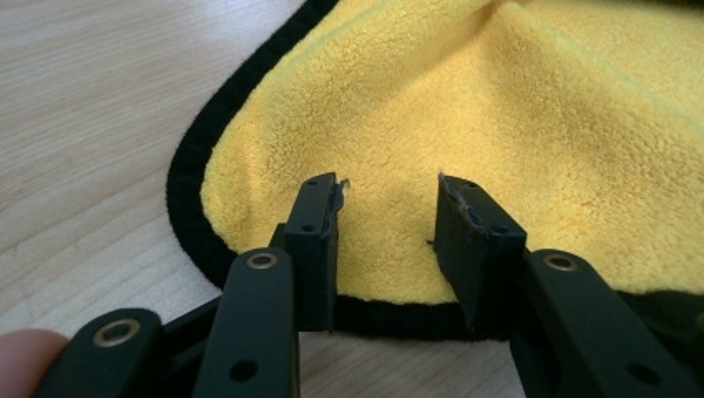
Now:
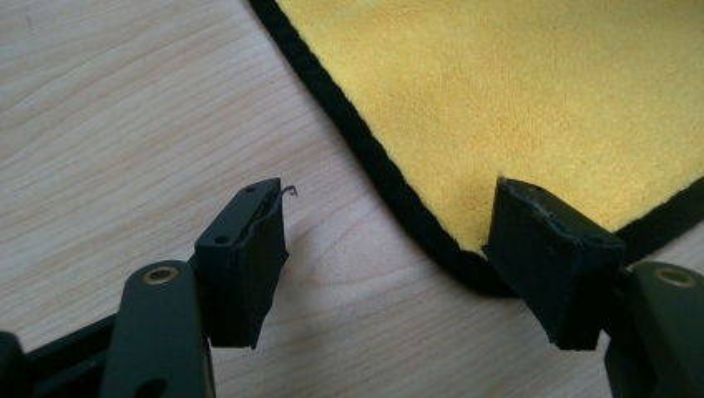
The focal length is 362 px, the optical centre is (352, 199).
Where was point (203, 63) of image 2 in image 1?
[106, 259]
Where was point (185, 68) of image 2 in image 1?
[79, 267]
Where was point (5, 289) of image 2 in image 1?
out of view
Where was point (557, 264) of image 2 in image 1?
on the gripper
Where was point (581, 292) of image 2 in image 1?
on the gripper
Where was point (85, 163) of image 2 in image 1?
out of view
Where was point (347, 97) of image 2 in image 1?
hidden
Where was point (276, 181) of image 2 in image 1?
on the gripper
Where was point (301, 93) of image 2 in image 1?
hidden
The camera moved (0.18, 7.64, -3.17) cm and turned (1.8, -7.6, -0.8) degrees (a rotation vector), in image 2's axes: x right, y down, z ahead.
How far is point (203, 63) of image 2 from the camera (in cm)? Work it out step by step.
Same point in image 1: (106, 259)
Lens distortion: small
Corrected for the turn = (106, 259) rotated by (-1.8, 7.6, 0.8) degrees = (169, 263)
Disparity in y = 263 − 63 = 200 px
Pixels from centre = 263 − 199 = 64 px
Depth = (focal length × move down − pixels from centre × move ahead) ÷ disparity = (362 × 7.64 − 64 × (-3.17)) ÷ 200 = (2765.68 − (-202.88)) ÷ 200 = 2968.56 ÷ 200 = 14.8 cm
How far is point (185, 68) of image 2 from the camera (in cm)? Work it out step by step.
Same point in image 1: (79, 267)
Lens distortion: small
Corrected for the turn = (79, 267) rotated by (-1.8, 7.6, 0.8) degrees = (146, 269)
Disparity in y = 269 − 68 = 201 px
Pixels from centre = 269 − 199 = 70 px
Depth = (focal length × move down − pixels from centre × move ahead) ÷ disparity = (362 × 7.64 − 70 × (-3.17)) ÷ 201 = (2765.68 − (-221.9)) ÷ 201 = 2987.58 ÷ 201 = 14.9 cm
